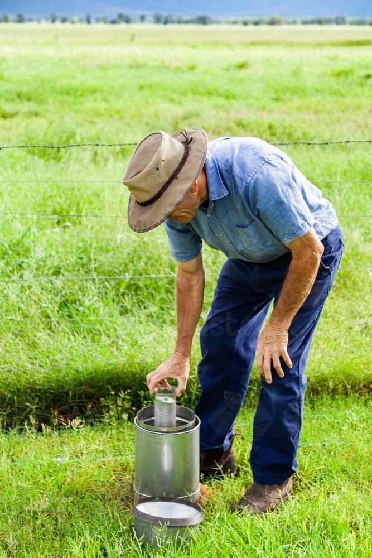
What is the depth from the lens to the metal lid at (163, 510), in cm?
254.5
